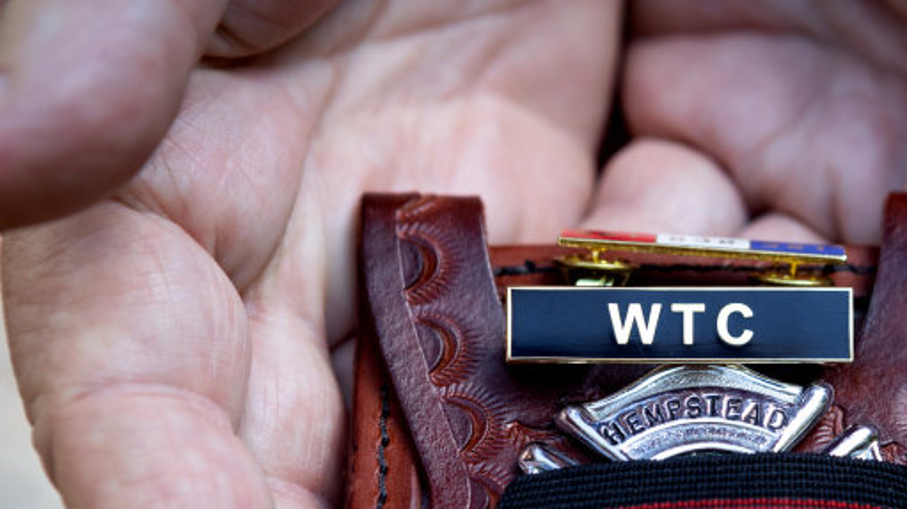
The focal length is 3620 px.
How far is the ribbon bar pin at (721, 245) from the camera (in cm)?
40.6
